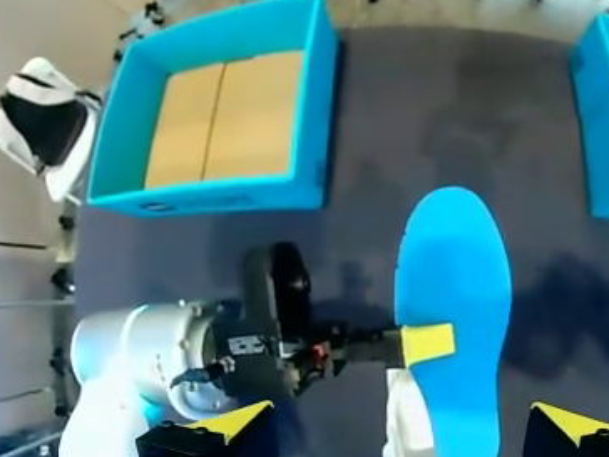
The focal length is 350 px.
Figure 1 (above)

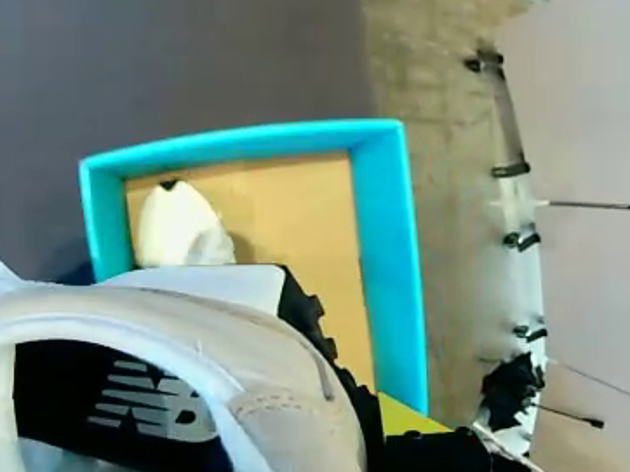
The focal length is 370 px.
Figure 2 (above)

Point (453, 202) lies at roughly 1.422m from the camera.
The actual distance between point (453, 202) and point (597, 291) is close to 0.725m.
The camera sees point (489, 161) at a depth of 1.464m.
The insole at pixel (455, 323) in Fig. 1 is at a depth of 0.226m.
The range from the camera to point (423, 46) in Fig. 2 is 1.339m.
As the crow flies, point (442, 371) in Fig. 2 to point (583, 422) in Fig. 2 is 0.805m.
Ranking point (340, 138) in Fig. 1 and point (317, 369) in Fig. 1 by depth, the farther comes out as point (340, 138) in Fig. 1.
